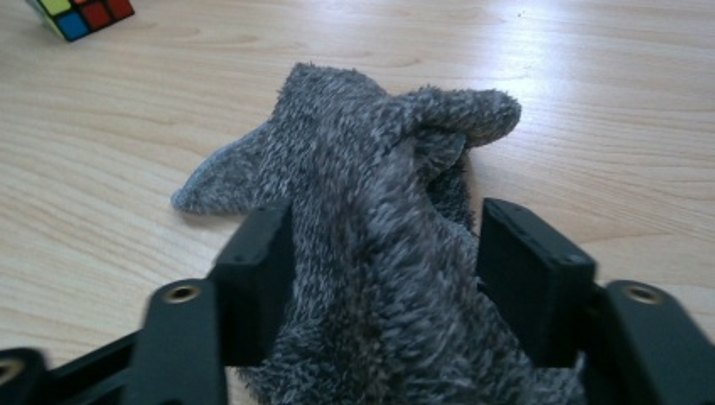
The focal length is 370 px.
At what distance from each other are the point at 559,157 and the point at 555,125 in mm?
23

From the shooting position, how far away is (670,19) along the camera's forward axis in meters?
0.243

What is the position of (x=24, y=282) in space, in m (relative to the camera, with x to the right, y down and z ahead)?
(-0.139, 0.033, 0.152)

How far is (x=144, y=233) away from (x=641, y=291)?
6.94 inches

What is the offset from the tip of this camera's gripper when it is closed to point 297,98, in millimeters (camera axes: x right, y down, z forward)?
(-35, -56, 53)

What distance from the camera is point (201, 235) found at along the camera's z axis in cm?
16.1

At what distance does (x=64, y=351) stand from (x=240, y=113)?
13.7 centimetres

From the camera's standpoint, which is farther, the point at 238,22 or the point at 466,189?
the point at 238,22

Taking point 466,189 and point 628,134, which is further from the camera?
point 628,134

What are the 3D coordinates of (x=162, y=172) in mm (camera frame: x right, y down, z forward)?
(-98, -16, 185)

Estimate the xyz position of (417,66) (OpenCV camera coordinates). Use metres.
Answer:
(0.038, -0.085, 0.227)

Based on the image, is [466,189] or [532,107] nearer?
[466,189]

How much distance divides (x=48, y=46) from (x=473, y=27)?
314 millimetres

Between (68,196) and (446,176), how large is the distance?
0.599ft

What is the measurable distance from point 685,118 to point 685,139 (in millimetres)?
17

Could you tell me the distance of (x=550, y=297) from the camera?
0.230 ft

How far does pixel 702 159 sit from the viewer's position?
17.0 cm

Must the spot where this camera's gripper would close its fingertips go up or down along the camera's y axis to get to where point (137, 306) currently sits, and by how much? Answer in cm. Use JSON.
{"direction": "down", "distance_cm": 3.2}

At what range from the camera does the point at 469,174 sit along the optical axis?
0.172 metres

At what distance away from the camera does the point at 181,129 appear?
0.206 metres

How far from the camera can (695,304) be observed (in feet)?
0.426

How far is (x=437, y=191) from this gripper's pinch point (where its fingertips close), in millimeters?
46

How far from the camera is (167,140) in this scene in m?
0.200

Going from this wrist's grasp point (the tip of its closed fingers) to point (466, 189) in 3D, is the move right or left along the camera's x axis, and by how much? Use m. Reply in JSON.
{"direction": "right", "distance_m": 0.037}

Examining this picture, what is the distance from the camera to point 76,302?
0.145 m

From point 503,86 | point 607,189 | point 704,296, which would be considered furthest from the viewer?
point 503,86

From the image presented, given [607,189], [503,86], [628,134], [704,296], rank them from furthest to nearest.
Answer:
[503,86], [628,134], [607,189], [704,296]
